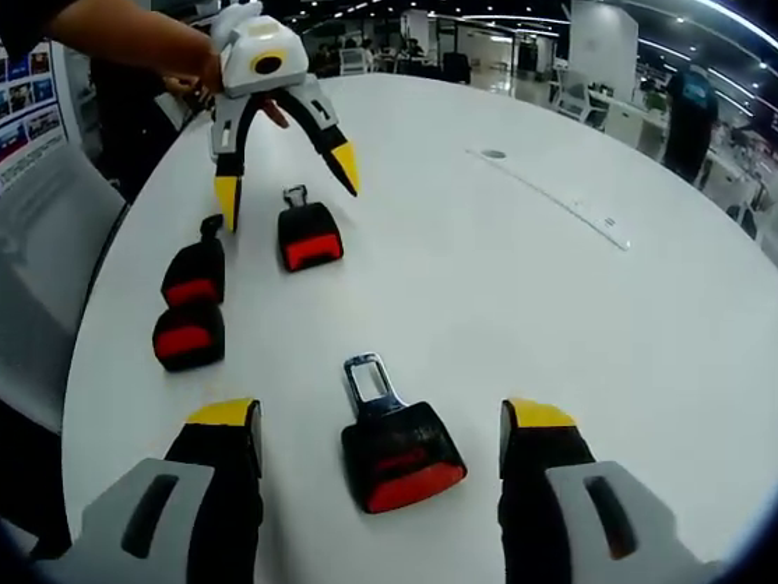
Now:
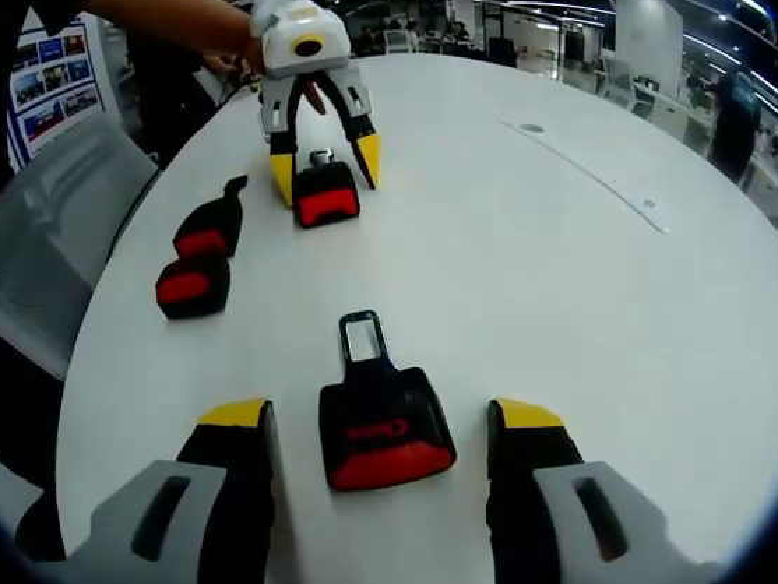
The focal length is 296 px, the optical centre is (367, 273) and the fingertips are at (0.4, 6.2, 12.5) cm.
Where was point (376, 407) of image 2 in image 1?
[394, 440]
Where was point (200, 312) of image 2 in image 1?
[200, 363]
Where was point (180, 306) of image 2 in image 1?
[180, 359]
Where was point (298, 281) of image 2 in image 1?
[293, 326]
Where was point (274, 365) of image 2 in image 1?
[284, 410]
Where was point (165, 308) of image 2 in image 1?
[164, 360]
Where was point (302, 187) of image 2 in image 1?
[287, 234]
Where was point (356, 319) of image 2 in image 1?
[360, 362]
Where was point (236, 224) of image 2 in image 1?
[221, 269]
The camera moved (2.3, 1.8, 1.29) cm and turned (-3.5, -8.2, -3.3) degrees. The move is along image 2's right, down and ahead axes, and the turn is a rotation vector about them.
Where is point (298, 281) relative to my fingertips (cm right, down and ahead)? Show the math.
Match in image 1: (293, 326)
Lens distortion: small
Without the rotation = (293, 326) rotated by (3.5, 8.2, 3.3) degrees = (335, 303)
Parallax in x = 335 - 298 = 37 px
Pixels from centre = 335 - 367 = -32 px
Depth = (focal length * move right - pixels from centre * move ahead) / parallax = (296 * 2.3 - (-32) * 1.29) / 37 = (680.8 - (-41.28)) / 37 = 722.08 / 37 = 19.5 cm
Right of the camera = (x - centre x) * depth / focal length = (298 - 367) * 19.5 / 296 = -4.5 cm
Down from the camera = (y - centre y) * depth / focal length = (281 - 273) * 19.5 / 296 = 0.5 cm
Offset = (right, down, depth) - fingertips = (-4.5, 0.5, 19.5) - (0.4, 6.2, 12.5) = (-4.9, -5.7, 7.0) cm
Would the fingertips close on that exact spot? no
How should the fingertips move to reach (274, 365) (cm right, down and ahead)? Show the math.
Match in image 1: (284, 410)
Lens distortion: large, but it has little effect on this depth
Without the rotation = (284, 410) rotated by (3.5, 8.2, 3.3) degrees = (323, 381)
Parallax in x = 323 - 274 = 49 px
Pixels from centre = 323 - 367 = -44 px
Depth = (focal length * move right - pixels from centre * move ahead) / parallax = (296 * 2.3 - (-44) * 1.29) / 49 = (680.8 - (-56.76)) / 49 = 737.56 / 49 = 15.1 cm
Right of the camera: about -5.1 cm
Down from the camera: about 5.0 cm
Offset = (right, down, depth) - fingertips = (-5.1, 5.0, 15.1) - (0.4, 6.2, 12.5) = (-5.5, -1.2, 2.6) cm
Would the fingertips close on that exact spot? no
